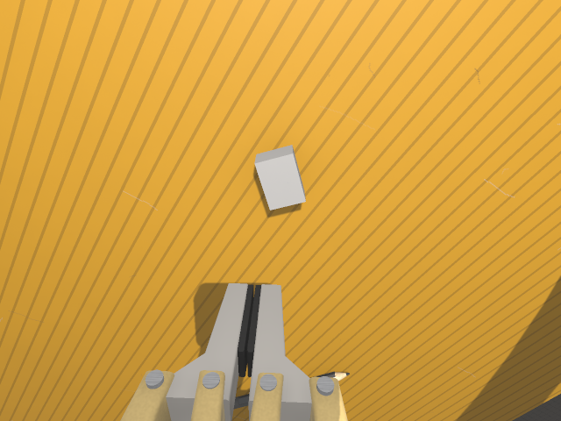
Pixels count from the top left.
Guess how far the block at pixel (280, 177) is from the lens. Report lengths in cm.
22.2
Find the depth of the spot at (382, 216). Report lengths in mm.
257
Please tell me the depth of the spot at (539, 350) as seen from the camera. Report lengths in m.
0.332
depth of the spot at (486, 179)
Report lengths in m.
0.242
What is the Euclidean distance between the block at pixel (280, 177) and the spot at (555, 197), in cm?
20.9
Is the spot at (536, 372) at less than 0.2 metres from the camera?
Nope
